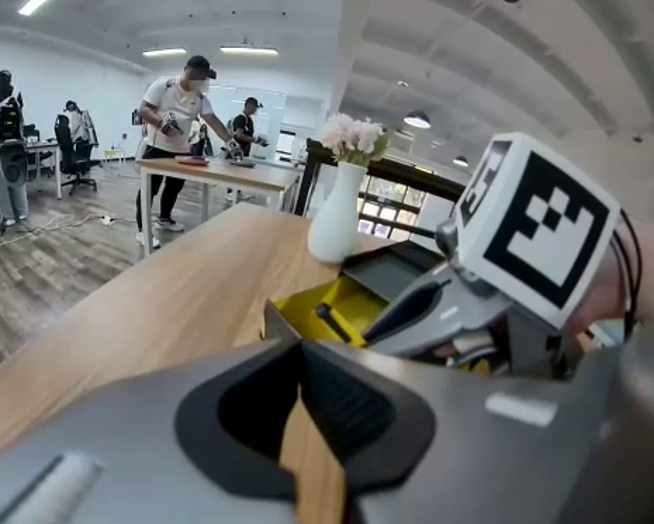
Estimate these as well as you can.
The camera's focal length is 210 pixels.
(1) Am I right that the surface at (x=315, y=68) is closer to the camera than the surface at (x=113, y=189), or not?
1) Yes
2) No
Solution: 2)
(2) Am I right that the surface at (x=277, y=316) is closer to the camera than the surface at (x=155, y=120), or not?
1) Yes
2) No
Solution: 1)
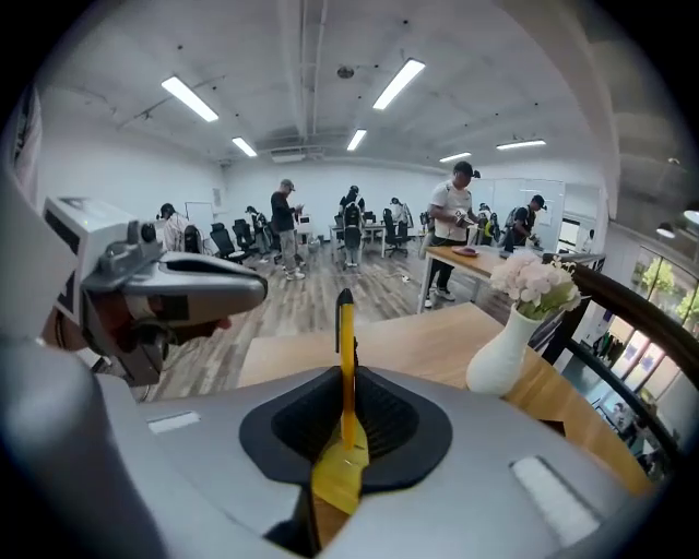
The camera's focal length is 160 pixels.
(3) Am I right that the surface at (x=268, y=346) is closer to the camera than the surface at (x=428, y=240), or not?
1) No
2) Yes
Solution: 2)
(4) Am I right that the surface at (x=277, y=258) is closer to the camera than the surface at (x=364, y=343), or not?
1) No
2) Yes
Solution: 1)
